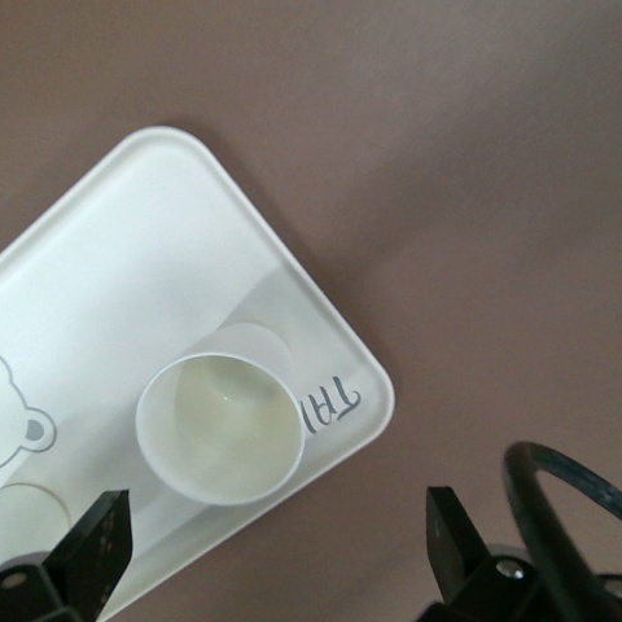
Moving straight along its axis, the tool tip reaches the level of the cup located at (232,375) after 13.9 cm.
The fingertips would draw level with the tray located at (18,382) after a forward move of 14.4 cm.
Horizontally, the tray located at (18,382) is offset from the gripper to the left.
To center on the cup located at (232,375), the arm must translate left.
